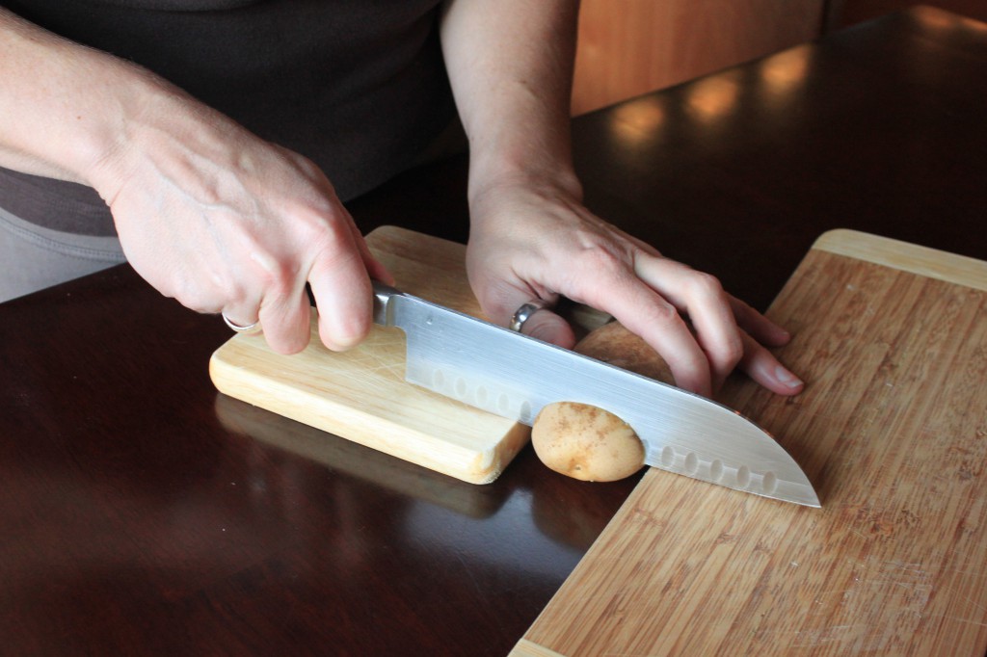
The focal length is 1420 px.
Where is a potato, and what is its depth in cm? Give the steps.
Pixel: (597, 426)
Edges: (571, 476), (633, 335)
Span in pixels = sqrt((633 - 571)^2 + (476 - 335)^2) = 154 px
Physical span ≈ 6.2 cm
Distance = focal length * physical span / span in pixels = 1420 * 6.2 / 154 = 57.2 cm
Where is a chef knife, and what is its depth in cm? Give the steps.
Pixel: (587, 381)
Edges: (374, 314), (816, 499)
Span in pixels = sqrt((816 - 374)^2 + (499 - 314)^2) = 479 px
Physical span ≈ 19.4 cm
Distance = focal length * physical span / span in pixels = 1420 * 19.4 / 479 = 57.5 cm
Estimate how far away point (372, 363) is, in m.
0.636
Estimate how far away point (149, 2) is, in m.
0.672
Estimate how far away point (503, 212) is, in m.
0.671
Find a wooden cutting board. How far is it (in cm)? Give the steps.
Pixel: (378, 377)
Edges: (227, 341), (529, 430)
Span in pixels = sqrt((529 - 227)^2 + (430 - 341)^2) = 315 px
Physical span ≈ 13.7 cm
Distance = focal length * physical span / span in pixels = 1420 * 13.7 / 315 = 61.8 cm
